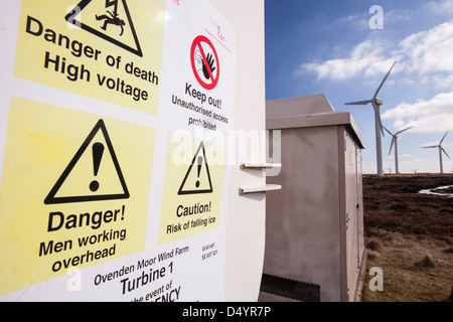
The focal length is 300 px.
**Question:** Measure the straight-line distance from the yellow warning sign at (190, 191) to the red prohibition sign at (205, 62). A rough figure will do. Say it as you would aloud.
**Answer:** Twelve inches

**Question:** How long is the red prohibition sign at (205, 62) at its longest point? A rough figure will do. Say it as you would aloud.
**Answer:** Five inches

